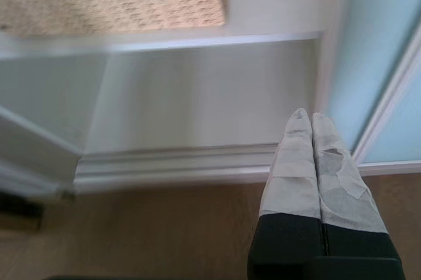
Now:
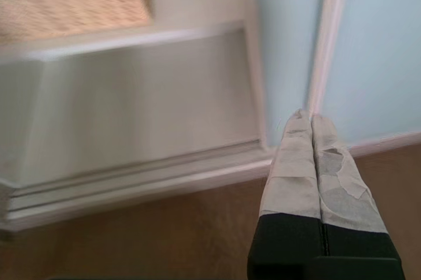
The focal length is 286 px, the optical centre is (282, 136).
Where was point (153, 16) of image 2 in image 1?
[227, 19]
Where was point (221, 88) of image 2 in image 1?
[276, 82]
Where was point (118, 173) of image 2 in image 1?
[170, 155]
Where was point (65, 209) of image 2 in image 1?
[121, 181]
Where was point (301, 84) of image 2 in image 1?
[368, 100]
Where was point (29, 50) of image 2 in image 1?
[109, 43]
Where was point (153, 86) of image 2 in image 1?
[209, 72]
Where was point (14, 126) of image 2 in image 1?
[84, 98]
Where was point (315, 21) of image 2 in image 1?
[401, 42]
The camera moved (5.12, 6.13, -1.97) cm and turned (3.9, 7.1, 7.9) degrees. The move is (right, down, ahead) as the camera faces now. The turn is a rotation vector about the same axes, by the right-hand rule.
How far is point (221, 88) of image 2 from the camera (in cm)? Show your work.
Same point in image 1: (276, 82)
Lens distortion: small
Corrected for the turn = (276, 82) rotated by (-3.9, -7.1, -7.9) degrees = (235, 105)
Disparity in y = 105 − 88 = 17 px
Pixels from centre = 105 − 136 = -31 px
Depth = (focal length × move down − pixels from centre × move ahead) ÷ disparity = (286 × 6.13 − (-31) × (-1.97)) ÷ 17 = (1753.18 − 61.07) ÷ 17 = 1692.11 ÷ 17 = 99.5 cm
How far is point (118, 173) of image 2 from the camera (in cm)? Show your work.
Same point in image 1: (170, 155)
Lens distortion: small
Corrected for the turn = (170, 155) rotated by (-3.9, -7.1, -7.9) degrees = (131, 195)
Disparity in y = 195 − 173 = 22 px
Pixels from centre = 195 − 136 = 59 px
Depth = (focal length × move down − pixels from centre × move ahead) ÷ disparity = (286 × 6.13 − 59 × (-1.97)) ÷ 22 = (1753.18 − (-116.23)) ÷ 22 = 1869.41 ÷ 22 = 85.0 cm
